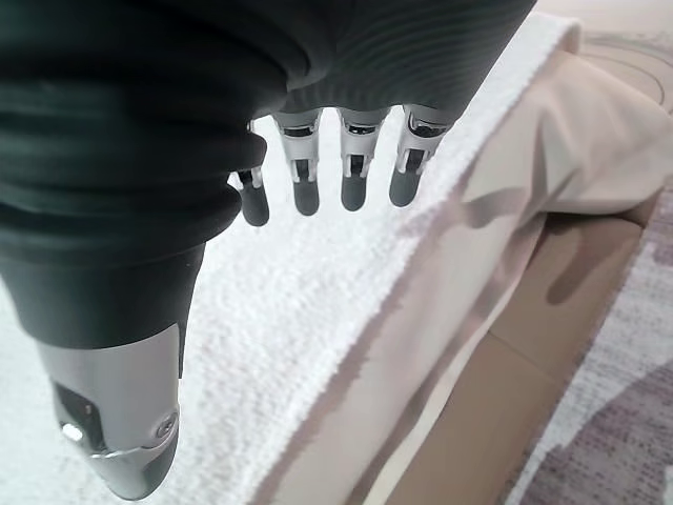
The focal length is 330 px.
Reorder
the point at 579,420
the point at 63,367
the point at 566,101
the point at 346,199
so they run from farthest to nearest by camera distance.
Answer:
the point at 579,420 → the point at 566,101 → the point at 346,199 → the point at 63,367

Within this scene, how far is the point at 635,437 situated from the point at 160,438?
480mm

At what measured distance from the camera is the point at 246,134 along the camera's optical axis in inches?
2.42

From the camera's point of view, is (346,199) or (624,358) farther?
(624,358)

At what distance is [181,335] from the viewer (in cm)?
7.2

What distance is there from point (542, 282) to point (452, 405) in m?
0.139

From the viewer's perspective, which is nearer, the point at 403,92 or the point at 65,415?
the point at 65,415

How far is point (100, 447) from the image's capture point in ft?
0.225

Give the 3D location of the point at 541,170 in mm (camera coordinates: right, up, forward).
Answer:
(174, 77, 263)

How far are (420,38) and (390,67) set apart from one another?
0.035ft

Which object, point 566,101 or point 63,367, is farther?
point 566,101

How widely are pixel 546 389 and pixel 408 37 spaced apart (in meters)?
0.303

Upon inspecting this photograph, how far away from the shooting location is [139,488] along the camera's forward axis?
8.0cm

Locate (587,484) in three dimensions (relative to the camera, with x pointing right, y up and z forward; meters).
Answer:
(0.282, -0.228, 0.347)

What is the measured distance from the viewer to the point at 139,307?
60 millimetres

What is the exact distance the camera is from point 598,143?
0.270 metres

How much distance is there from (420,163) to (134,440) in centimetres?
13.7

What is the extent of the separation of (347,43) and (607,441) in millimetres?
477

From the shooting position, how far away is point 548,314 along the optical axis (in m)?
0.292

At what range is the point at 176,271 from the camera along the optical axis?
0.063m

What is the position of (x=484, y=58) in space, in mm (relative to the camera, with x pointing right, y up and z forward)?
(40, 51, 81)

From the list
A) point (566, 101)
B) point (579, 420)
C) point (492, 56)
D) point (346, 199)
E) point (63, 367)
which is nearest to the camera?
point (63, 367)

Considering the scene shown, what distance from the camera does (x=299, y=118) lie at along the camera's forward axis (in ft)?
0.403
